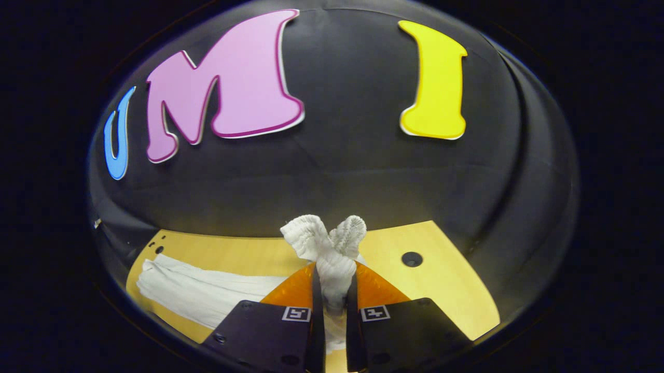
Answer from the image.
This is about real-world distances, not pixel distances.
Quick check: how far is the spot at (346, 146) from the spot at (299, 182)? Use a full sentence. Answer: Between the spot at (346, 146) and the spot at (299, 182), the distance is 158 mm.
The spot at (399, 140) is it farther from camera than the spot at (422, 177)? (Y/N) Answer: N.
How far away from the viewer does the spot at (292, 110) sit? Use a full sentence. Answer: The depth at the spot at (292, 110) is 289 mm.
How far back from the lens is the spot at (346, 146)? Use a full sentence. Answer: The range from the camera to the spot at (346, 146) is 376 mm.
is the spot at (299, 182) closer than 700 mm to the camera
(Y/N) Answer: Y.
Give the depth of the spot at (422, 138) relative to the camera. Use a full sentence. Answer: The estimated depth of the spot at (422, 138) from the camera is 387 mm.
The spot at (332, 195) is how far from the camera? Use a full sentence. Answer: The spot at (332, 195) is at a depth of 465 mm.
